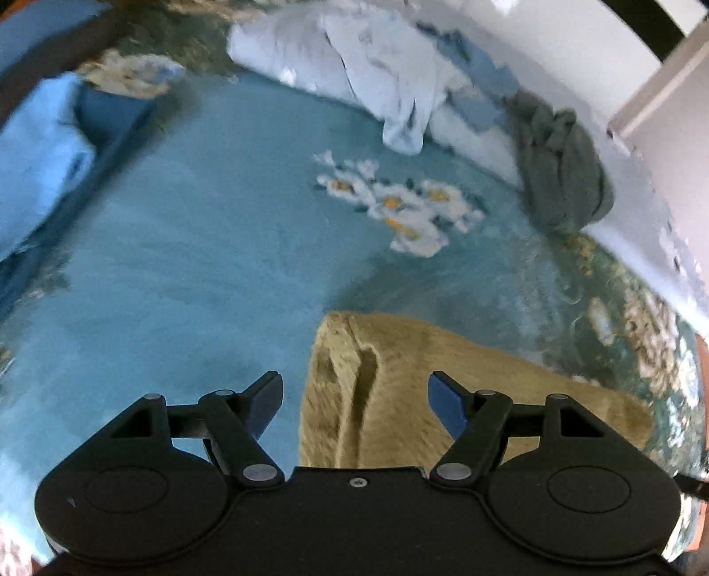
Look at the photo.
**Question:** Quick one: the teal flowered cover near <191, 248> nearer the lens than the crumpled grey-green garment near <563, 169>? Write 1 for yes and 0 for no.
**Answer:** 1

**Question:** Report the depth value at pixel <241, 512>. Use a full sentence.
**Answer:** Pixel <241, 512> has a depth from the camera of 0.048 m.

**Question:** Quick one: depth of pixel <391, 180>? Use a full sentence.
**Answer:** The z-distance from the camera to pixel <391, 180> is 0.403 m.

